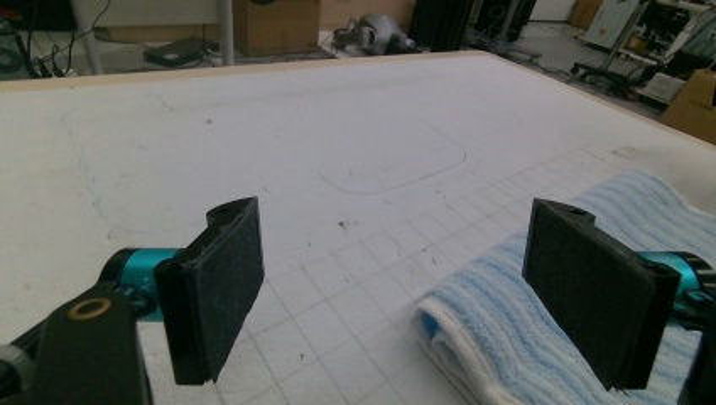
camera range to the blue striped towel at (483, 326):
16.6 centimetres
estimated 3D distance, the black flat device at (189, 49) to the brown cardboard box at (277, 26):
53.3 centimetres
